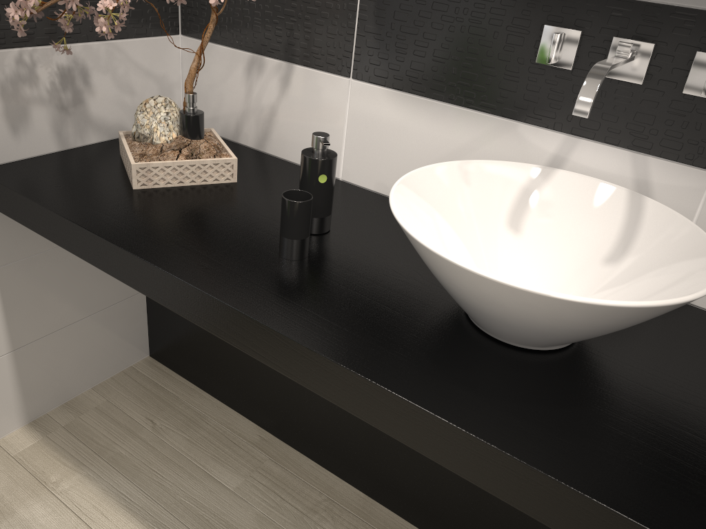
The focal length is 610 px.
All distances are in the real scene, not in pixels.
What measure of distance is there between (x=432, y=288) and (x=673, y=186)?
1.72 feet

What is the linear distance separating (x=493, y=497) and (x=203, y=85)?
1.44 m

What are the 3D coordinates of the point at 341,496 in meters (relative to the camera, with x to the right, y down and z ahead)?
(-0.03, 0.74, 1.78)

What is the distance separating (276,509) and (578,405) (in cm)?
108

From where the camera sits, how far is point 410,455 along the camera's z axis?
164cm

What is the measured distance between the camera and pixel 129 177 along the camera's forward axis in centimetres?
155

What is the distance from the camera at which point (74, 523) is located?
162cm

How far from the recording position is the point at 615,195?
4.05 feet

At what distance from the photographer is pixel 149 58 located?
181cm

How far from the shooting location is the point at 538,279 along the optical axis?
48.6 inches

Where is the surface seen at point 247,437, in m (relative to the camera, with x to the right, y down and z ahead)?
(-0.34, 0.62, 1.95)

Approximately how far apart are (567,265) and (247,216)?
71cm

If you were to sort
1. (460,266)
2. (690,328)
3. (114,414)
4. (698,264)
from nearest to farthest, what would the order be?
(460,266)
(698,264)
(690,328)
(114,414)

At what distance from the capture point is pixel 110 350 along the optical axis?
6.83 feet

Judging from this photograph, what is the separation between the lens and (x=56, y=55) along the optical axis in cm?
158

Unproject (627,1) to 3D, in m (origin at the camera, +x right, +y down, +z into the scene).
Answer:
(0.52, -0.46, 1.16)

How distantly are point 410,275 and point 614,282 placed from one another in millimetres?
389

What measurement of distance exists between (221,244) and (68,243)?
0.36m

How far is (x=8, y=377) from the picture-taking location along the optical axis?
1787 mm

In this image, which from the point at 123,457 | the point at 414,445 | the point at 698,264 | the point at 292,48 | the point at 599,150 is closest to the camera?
the point at 414,445

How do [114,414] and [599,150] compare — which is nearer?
[599,150]

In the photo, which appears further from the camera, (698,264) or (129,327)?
(129,327)

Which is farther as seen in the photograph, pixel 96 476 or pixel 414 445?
pixel 96 476
